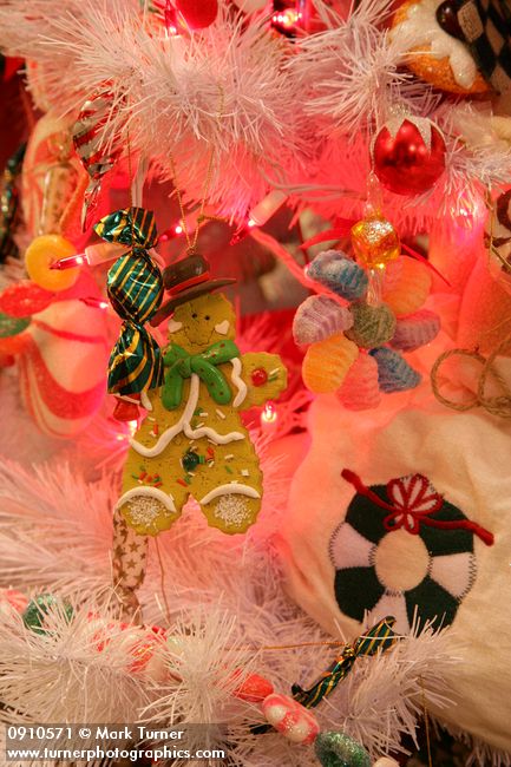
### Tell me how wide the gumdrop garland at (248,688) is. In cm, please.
The gumdrop garland at (248,688): about 2.3 cm.

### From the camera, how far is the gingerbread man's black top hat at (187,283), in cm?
44.6 cm.

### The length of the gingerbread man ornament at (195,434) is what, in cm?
It's about 12.0 cm long.

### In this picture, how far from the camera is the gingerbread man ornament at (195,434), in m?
Roughly 0.449 m from the viewpoint.

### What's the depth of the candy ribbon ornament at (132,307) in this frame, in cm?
Close to 43.2 cm.

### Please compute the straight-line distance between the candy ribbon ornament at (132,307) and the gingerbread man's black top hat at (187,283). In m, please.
It's about 0.027 m.

